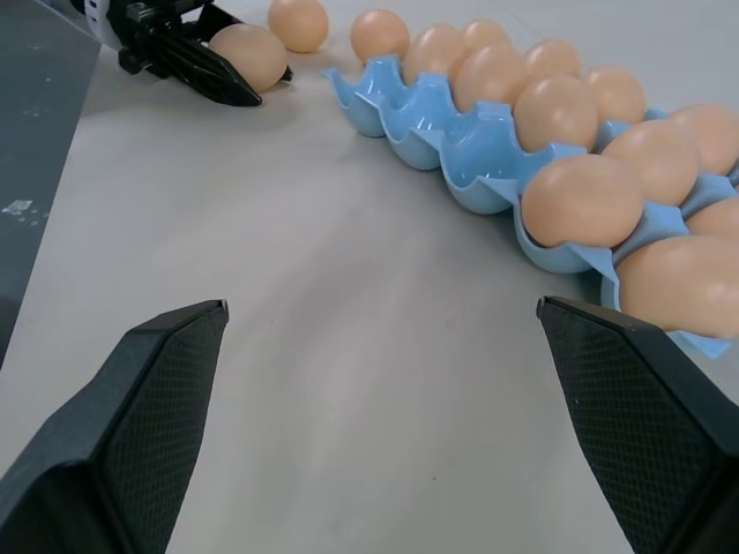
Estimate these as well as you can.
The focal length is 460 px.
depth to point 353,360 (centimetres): 17
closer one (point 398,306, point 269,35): point 398,306
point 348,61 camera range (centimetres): 36
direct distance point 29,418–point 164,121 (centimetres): 19
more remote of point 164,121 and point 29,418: point 164,121
